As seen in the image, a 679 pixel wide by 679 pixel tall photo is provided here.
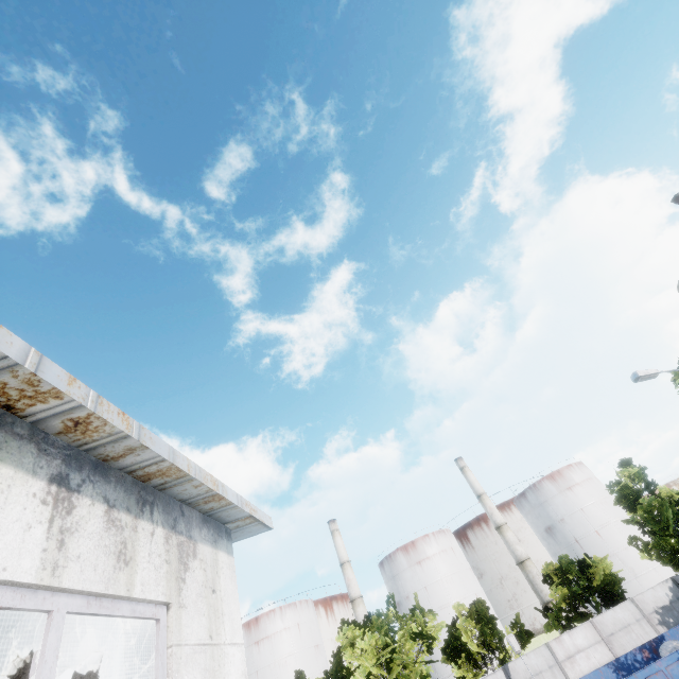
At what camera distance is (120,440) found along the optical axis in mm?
2842

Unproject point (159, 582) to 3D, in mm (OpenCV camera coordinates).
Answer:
(-1606, 2174, 3031)

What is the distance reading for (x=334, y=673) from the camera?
23.3 meters

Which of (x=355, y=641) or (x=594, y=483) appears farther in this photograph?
(x=594, y=483)

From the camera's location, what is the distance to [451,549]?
5094 centimetres

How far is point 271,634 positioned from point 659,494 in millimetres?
50109

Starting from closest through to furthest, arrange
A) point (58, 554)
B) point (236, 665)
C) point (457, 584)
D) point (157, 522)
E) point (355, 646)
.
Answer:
point (58, 554) → point (157, 522) → point (236, 665) → point (355, 646) → point (457, 584)

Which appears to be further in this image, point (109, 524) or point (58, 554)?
point (109, 524)

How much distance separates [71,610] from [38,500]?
757 millimetres

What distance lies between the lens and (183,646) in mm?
2982

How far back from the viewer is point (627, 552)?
44656 millimetres

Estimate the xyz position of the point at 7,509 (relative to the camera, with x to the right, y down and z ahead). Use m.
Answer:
(-2.02, 1.04, 2.07)

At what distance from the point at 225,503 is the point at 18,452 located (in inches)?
93.9

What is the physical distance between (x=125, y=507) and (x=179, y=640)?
125 centimetres

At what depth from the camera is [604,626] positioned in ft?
66.8

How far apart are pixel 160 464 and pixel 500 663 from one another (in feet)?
96.0

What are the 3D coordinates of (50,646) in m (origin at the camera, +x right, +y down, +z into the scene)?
(-1.74, 1.84, 2.04)

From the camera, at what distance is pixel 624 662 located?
1742cm

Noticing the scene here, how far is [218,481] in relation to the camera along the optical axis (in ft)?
13.3

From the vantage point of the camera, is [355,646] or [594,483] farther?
[594,483]

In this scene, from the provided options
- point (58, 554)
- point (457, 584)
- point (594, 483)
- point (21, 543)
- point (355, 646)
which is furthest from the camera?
point (594, 483)

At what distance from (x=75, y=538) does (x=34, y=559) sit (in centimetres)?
34

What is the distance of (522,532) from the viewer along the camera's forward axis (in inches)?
3100
